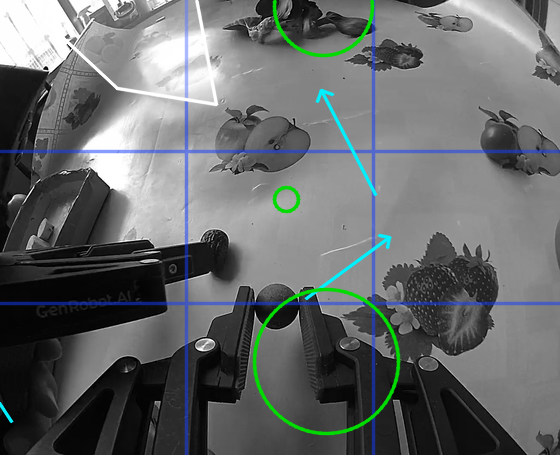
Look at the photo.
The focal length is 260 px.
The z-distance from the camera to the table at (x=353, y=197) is 7.0 inches.
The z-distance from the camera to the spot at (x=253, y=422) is 4.7 inches.
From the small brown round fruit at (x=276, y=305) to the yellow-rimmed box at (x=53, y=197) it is 16.2 inches.
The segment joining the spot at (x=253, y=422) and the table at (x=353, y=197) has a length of 6.2 inches.
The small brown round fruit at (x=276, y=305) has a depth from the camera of 4.5 inches.
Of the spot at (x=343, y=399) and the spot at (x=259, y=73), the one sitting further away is the spot at (x=259, y=73).
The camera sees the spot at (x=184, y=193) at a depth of 8.9 inches.
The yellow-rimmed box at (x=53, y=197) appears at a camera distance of 11.9 inches.
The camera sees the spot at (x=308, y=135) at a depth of 8.5 inches.
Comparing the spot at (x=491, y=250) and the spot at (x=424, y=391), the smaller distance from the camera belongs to the spot at (x=424, y=391).
